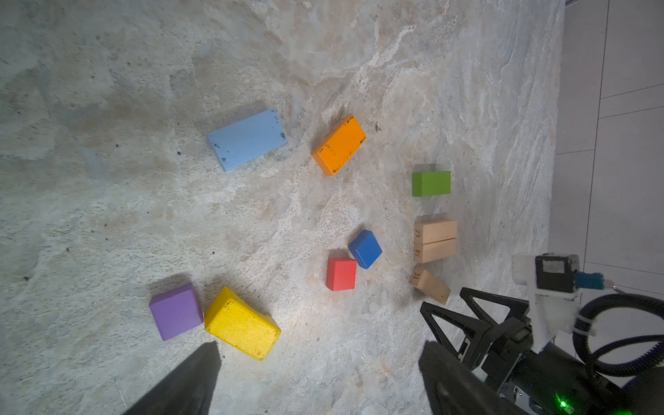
1. Find the real distance, not the image one, between the green brick located at (x=432, y=183) and the blue cube located at (x=365, y=248). Give it in inches. Roughly is fine. Tell me briefly.
About 5 in, straight-line.
2. Determine whether the blue cube located at (x=365, y=248) is narrower than 0.6 in. Write 1 for yes and 0 for no.
0
3. Which is the more faraway one, the green brick located at (x=432, y=183) or the blue cube located at (x=365, y=248)? Tell me briefly.
The green brick is deeper.
4. What is the distance between the camera and the yellow brick located at (x=250, y=330), in inches? Roughly is fine. Tell me briefly.
Roughly 8 in.
